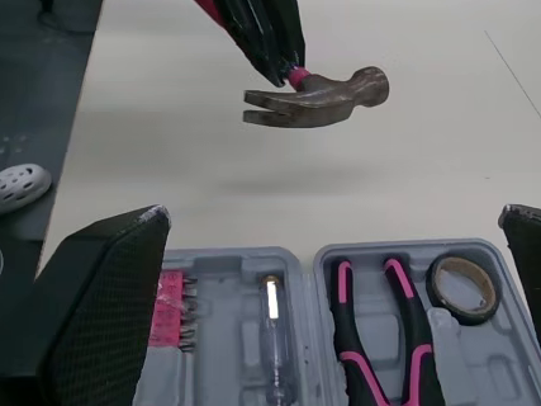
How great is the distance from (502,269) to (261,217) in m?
0.153

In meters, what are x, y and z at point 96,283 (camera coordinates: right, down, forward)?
(-0.023, 0.011, 0.069)

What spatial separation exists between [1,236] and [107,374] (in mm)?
391

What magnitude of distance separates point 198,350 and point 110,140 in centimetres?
18.0

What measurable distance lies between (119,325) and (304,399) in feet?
0.618

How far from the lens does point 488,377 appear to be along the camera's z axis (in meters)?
0.263

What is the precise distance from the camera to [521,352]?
0.883 ft

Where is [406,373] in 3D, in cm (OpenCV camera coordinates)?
(7.0, 8.8, 25.6)

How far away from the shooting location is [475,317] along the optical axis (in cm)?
27.9

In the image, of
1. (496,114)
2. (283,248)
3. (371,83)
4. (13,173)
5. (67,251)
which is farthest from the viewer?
(13,173)

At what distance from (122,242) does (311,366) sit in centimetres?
19.6

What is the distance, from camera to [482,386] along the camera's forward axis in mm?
260

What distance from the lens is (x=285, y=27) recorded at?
0.259m

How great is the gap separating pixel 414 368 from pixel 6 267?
1.059 feet

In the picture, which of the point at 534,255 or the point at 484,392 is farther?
the point at 484,392

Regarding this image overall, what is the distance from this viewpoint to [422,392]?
24.6 centimetres

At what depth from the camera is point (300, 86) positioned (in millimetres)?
252

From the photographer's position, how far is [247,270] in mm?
291

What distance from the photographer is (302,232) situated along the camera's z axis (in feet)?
1.055

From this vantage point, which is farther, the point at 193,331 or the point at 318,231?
the point at 318,231

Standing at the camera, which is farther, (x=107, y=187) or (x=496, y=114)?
(x=496, y=114)

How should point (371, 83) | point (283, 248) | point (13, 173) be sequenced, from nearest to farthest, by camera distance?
point (371, 83)
point (283, 248)
point (13, 173)

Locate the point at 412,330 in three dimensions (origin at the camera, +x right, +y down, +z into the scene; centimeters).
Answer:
(7.7, 6.9, 26.8)
